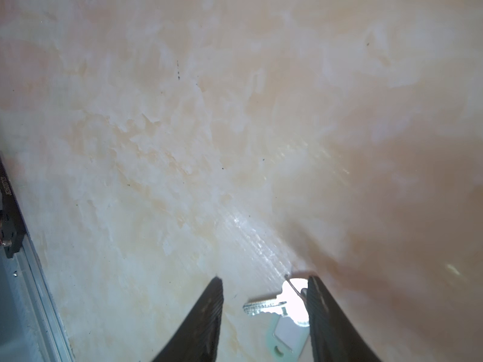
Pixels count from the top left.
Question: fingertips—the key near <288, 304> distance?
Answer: The key near <288, 304> is 4.2 cm away.

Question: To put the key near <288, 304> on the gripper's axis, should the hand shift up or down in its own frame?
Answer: Go down.

